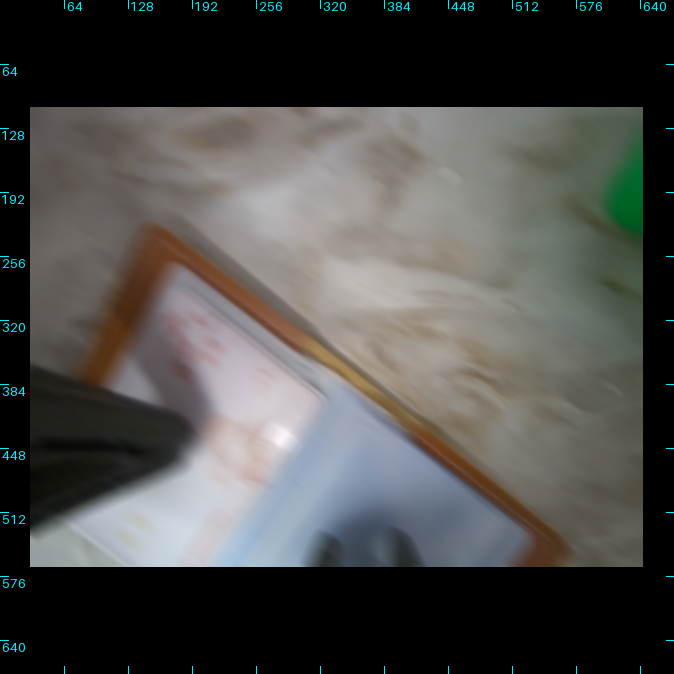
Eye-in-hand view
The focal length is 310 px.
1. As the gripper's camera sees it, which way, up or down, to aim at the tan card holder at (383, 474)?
up
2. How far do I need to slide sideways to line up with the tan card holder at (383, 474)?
0.3 inches right
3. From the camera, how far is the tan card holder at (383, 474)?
about 3.9 inches
